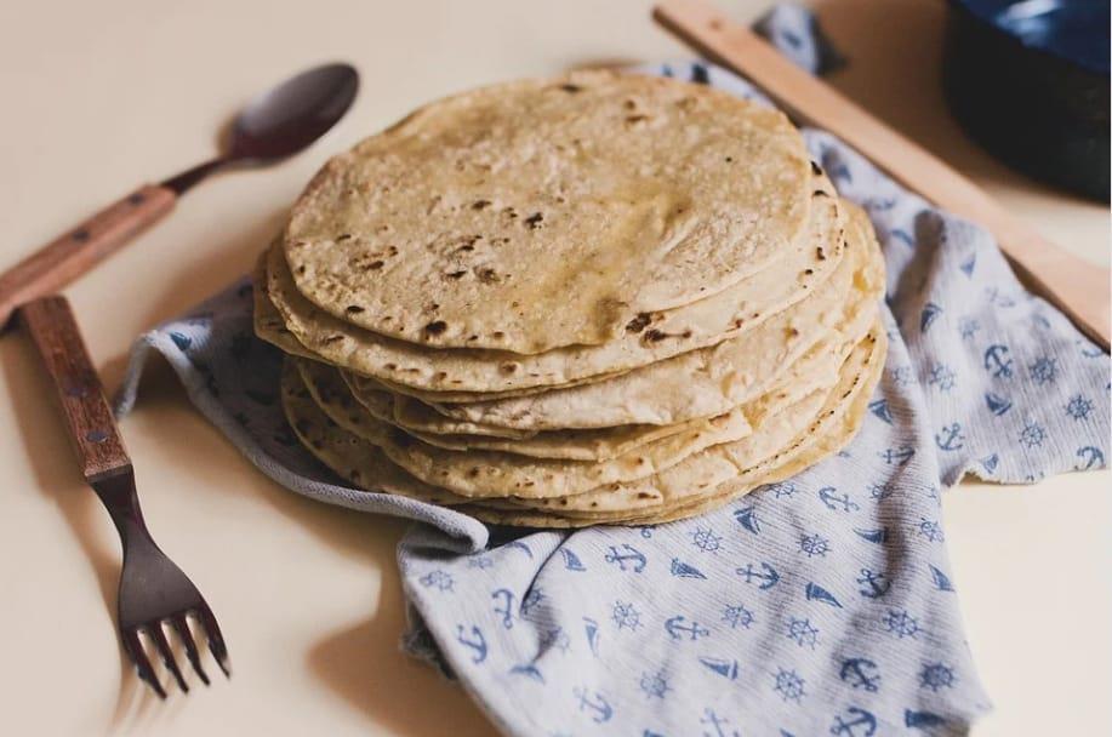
Q1. Which is closer to where the photo was taken from, the spoon bowl at pixel (294, 113) or the wooden fork at pixel (118, 493)?
A1. The wooden fork is the nearer one.

Q2. longest dimension the stack of tortillas at pixel (576, 304)
Round it.
A2. 17 centimeters or so.

Q3. Guess how far the stack of tortillas at pixel (576, 304) is from the lens. Round it.
A3. 47 centimeters from the camera.

Q4. Could you estimate how far the top tortilla at pixel (562, 360) is from the camera? Round it.
A4. The top tortilla at pixel (562, 360) sits about 46 centimeters away.

